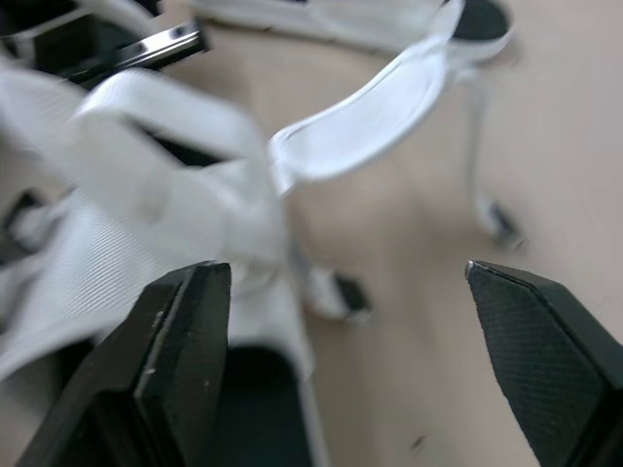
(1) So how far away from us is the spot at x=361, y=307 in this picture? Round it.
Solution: It's about 18 cm away.
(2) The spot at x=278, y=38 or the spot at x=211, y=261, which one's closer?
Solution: The spot at x=211, y=261 sits closer.
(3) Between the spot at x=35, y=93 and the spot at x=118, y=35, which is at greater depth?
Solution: The spot at x=118, y=35 is further.
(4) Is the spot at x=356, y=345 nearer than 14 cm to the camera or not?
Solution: no
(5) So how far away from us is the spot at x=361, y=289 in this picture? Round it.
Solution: About 18 cm.
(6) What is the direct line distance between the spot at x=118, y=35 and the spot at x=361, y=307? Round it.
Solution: Best guess: 17 cm.
